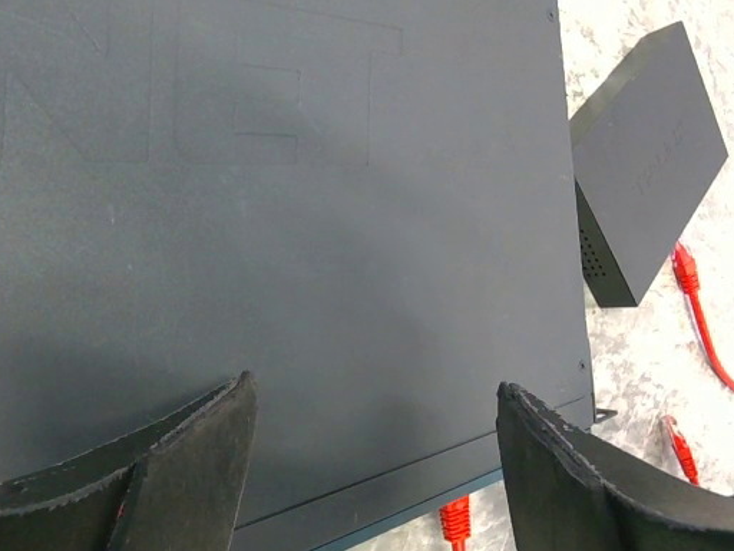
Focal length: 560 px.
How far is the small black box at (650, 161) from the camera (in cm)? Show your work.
True span ≈ 14.2 cm
Endpoints: (640, 41), (659, 268)
Span in the image = √((659 − 640)² + (268 − 41)²) = 228 px
Depth = focal length × true span / span in the image = 560 × 14.2 / 228 = 34.9 cm
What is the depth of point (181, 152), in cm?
15.2
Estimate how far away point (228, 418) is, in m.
0.126
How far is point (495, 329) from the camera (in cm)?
22.3
